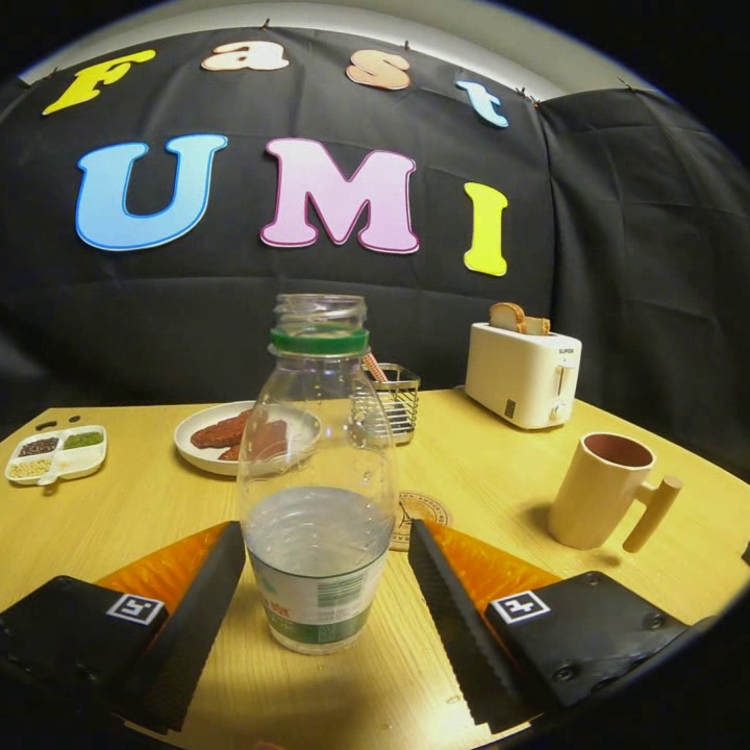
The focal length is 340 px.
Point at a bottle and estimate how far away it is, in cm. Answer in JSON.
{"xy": [318, 444], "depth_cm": 9.8}
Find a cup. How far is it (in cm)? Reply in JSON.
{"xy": [604, 485], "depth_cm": 18.6}
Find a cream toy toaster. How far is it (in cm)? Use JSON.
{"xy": [521, 376], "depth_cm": 45.8}
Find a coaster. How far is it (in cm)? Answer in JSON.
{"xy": [420, 508], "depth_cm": 28.1}
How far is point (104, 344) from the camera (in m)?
0.521
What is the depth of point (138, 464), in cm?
35.0
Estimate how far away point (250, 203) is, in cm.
53.5
